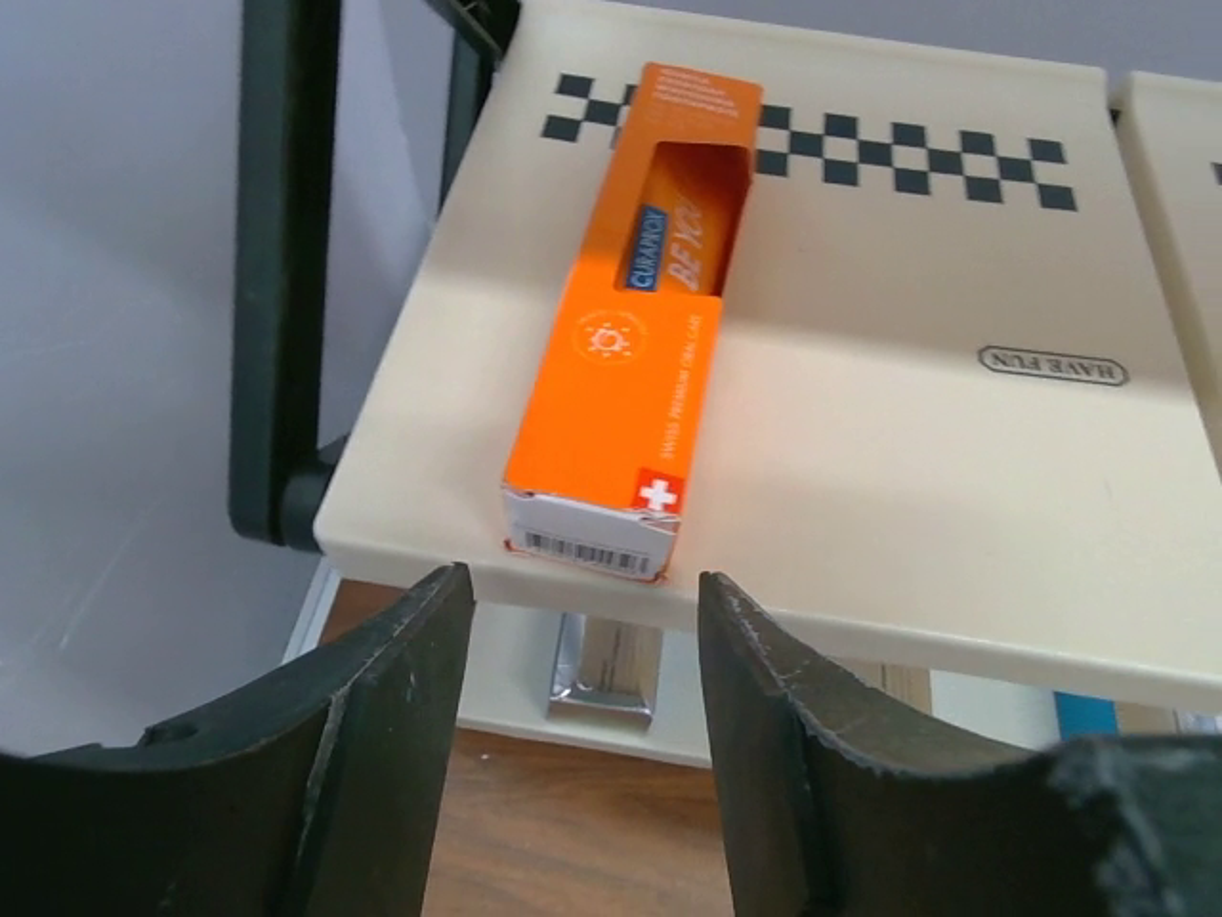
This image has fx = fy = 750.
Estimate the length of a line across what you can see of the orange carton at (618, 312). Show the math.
True size ≈ 3.6 cm
Edges: (563, 299), (715, 337)
Size in pixels = √((715 − 563)² + (337 − 299)²) = 157 px
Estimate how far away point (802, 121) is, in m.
0.27
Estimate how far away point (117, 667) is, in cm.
29.7
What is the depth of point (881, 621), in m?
0.17
